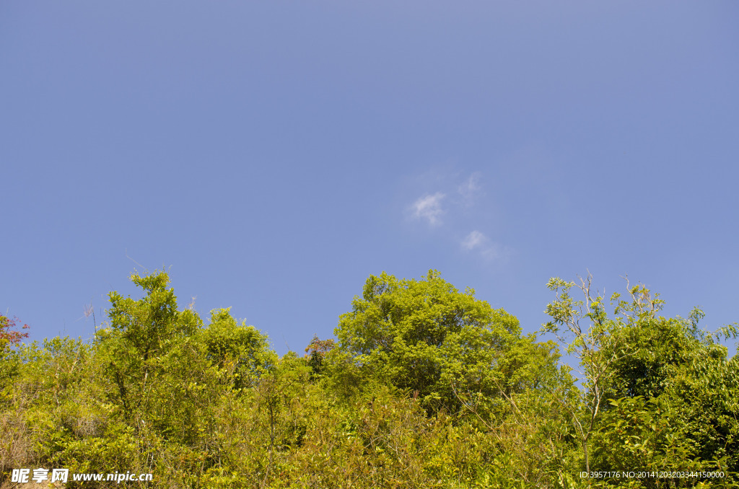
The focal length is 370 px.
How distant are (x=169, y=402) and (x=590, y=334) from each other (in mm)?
10144

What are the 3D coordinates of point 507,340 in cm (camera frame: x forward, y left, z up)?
(2267, -848, -586)

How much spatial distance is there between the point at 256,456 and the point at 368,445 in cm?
274

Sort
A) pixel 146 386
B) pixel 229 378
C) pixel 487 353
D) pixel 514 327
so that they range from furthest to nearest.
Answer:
pixel 514 327 > pixel 487 353 > pixel 229 378 > pixel 146 386

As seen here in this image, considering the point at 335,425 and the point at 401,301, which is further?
the point at 401,301

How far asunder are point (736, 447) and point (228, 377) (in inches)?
512

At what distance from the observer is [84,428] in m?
12.1

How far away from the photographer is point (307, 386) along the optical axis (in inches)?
483

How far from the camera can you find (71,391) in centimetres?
1098

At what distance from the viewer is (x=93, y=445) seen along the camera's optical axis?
27.9 ft

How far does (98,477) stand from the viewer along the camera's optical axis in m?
8.47

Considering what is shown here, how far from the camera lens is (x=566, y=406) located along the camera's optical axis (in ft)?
21.0

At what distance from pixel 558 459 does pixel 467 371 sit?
13.4 m

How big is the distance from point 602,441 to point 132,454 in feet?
34.2

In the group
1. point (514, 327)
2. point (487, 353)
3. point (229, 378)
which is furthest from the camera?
point (514, 327)

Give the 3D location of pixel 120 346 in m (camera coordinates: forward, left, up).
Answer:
(9.61, 6.48, -2.65)

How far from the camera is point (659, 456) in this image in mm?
6828

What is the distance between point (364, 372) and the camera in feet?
74.7

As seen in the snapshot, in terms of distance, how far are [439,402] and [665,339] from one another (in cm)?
1254

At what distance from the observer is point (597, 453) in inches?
344

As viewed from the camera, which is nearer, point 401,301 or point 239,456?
point 239,456

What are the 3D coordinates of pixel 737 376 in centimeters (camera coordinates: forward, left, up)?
(826, -823, -296)
